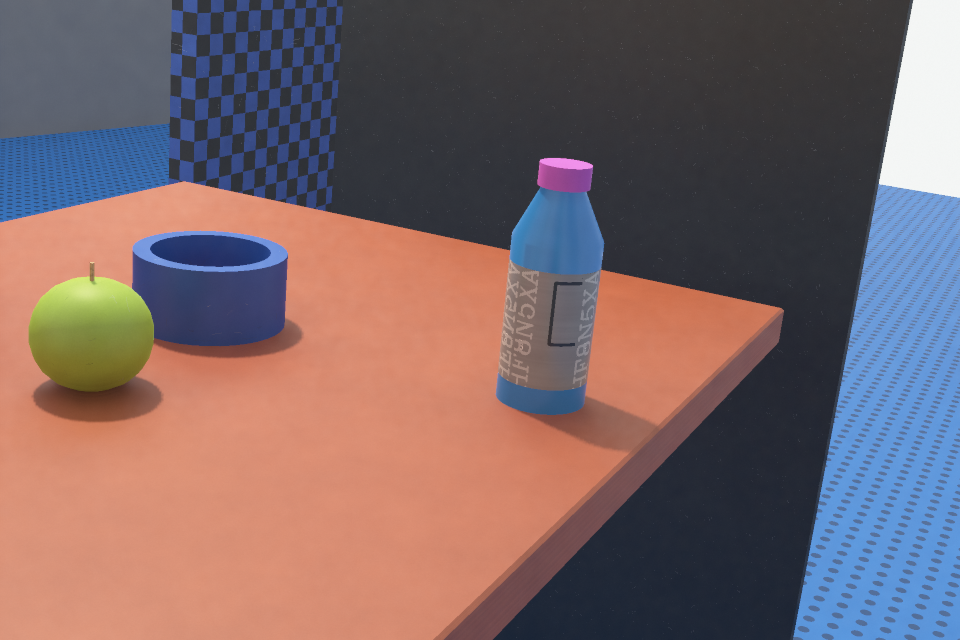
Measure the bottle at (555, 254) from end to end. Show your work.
Actual size ≈ 14.5 cm
Opposite edges: (538, 413), (566, 159)
Apparent size = √((566 - 538)² + (413 - 159)²) = 256 px
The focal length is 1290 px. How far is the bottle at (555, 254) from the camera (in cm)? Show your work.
Distance from the camera = focal length · actual size / apparent size = 1290 · 14.5 / 256 = 73.1 cm
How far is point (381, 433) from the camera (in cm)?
69.4
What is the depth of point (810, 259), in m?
1.26
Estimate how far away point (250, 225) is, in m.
1.09
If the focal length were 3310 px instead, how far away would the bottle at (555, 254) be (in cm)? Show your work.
Distance from the camera = focal length · actual size / apparent size = 3310 · 14.5 / 256 = 187.5 cm
